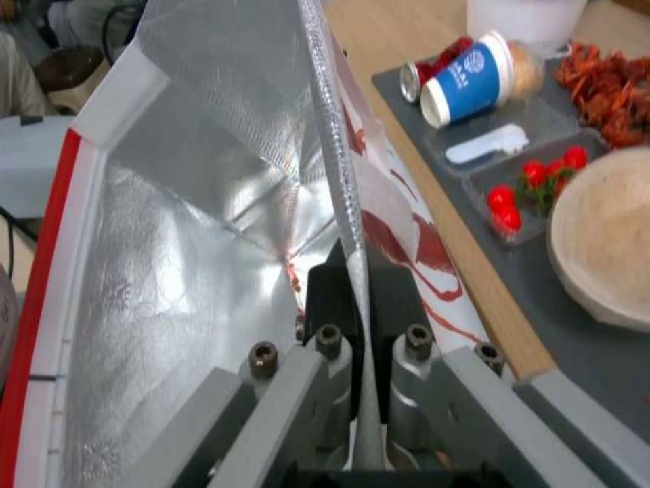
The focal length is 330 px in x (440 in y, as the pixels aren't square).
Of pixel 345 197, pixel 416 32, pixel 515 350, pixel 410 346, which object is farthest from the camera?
pixel 416 32

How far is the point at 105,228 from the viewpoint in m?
0.253

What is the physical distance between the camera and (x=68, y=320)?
0.710 feet

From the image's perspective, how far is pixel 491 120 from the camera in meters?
0.511

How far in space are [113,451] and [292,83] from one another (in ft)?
0.716

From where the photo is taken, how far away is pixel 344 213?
11.4 centimetres

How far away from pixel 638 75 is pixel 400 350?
672 millimetres

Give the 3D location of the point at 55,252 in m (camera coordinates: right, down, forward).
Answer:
(-0.188, 0.003, 0.228)

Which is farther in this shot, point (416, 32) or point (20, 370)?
point (416, 32)

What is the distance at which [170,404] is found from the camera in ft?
0.763

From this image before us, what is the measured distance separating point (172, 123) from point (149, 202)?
2.22 inches

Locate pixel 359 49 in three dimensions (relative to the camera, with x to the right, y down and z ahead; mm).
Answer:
(75, -319, 705)

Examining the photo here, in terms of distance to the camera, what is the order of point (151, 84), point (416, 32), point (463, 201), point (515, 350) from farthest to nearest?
point (416, 32)
point (463, 201)
point (515, 350)
point (151, 84)

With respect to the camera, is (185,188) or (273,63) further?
(185,188)

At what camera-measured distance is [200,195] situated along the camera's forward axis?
295 millimetres

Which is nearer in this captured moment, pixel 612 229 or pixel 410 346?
pixel 410 346

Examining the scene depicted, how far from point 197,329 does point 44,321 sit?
96 millimetres

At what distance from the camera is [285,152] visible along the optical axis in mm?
272

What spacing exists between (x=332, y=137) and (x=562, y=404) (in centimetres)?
9.0

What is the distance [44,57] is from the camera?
140.3 centimetres

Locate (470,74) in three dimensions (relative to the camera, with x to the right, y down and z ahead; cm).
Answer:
(21.4, -18.9, 47.7)

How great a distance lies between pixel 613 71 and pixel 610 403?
17.56 inches

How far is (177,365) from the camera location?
9.77 inches
